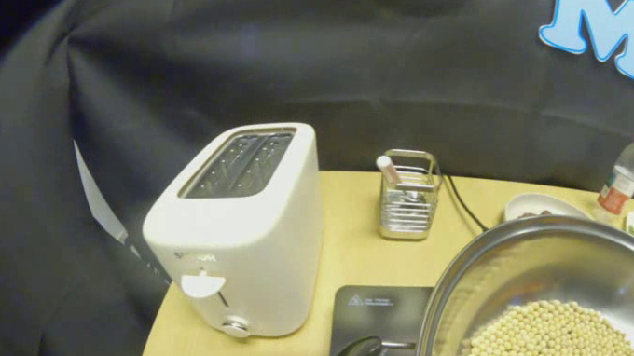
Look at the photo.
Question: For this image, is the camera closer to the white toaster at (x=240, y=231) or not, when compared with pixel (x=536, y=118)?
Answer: Yes.

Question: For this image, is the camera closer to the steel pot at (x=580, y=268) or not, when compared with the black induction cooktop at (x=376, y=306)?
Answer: Yes.

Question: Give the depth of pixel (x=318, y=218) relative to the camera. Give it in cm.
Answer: 38.6 cm.

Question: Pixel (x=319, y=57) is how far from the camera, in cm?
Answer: 43.5 cm.

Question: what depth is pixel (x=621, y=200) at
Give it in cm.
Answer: 35.2 cm.

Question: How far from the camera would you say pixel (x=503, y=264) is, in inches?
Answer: 6.9 in.

